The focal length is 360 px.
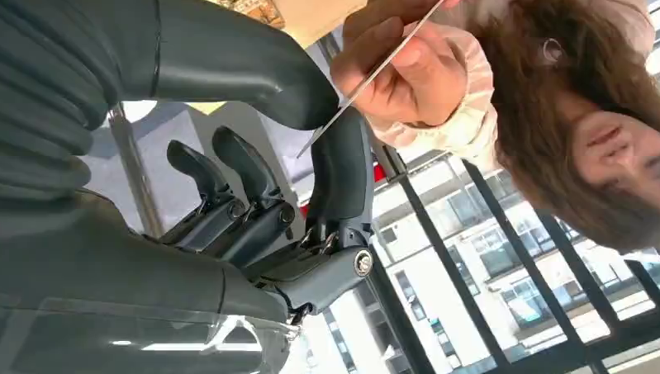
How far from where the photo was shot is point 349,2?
0.531m

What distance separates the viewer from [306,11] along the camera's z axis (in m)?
0.511

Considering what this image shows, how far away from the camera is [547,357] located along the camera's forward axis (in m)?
2.702

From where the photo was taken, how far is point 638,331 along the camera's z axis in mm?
2511

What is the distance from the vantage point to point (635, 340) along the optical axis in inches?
98.74

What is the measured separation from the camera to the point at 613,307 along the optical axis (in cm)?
264.3

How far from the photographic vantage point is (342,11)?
544mm

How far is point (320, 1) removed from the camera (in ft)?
1.659

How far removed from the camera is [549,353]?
269.9cm
